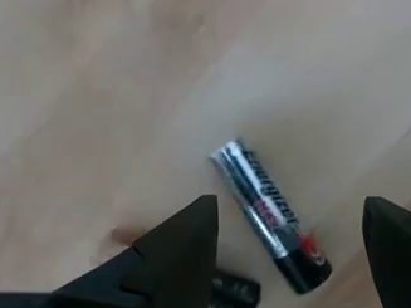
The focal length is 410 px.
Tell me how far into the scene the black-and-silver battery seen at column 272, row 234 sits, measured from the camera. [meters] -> About 0.119 meters
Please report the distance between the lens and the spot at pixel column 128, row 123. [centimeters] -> About 13.5 centimeters
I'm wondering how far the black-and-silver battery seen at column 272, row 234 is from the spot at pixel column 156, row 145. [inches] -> About 1.8 inches
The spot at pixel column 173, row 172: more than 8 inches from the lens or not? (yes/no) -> No
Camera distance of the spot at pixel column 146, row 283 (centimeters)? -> About 6.4 centimeters
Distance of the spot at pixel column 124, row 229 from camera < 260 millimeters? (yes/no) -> Yes
